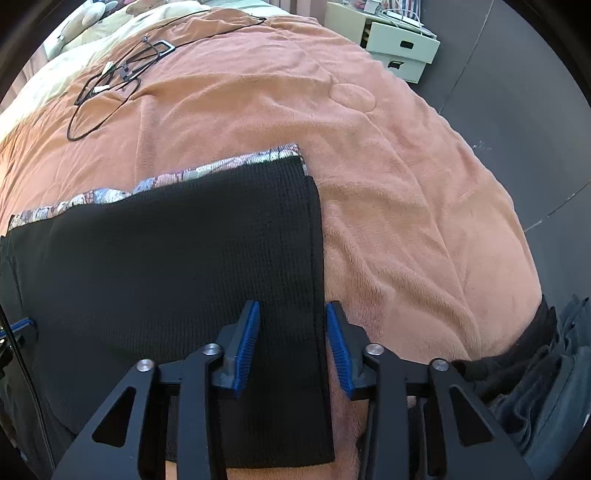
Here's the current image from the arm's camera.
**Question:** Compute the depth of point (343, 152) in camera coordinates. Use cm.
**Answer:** Around 17.0 cm.

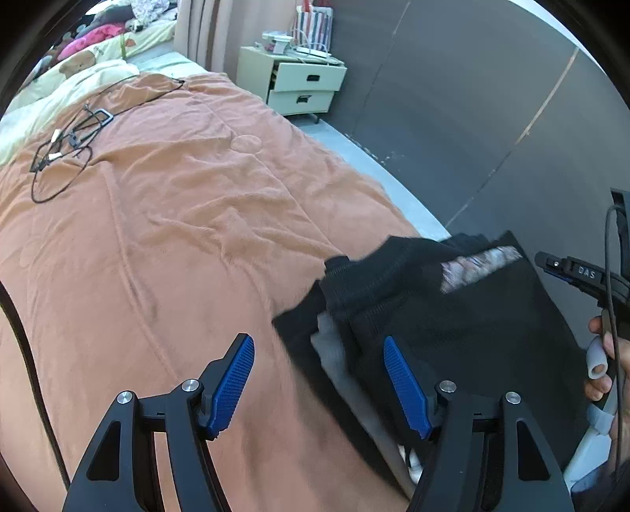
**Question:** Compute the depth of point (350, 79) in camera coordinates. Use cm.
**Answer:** Around 91.1 cm.

